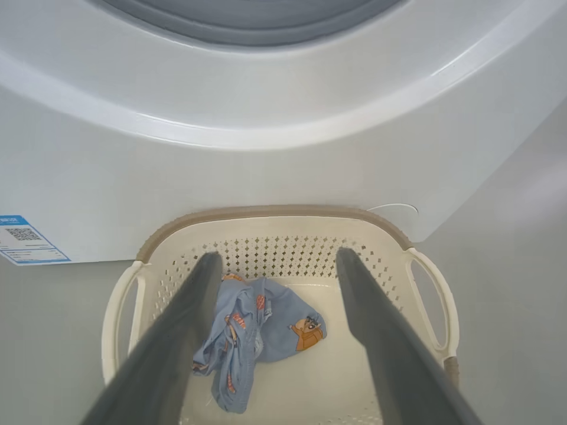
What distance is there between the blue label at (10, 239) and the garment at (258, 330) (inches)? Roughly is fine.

12 inches.

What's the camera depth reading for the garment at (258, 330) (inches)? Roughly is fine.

14 inches.

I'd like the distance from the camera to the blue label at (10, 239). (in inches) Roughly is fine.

13 inches.

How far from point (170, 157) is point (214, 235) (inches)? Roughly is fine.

4 inches.

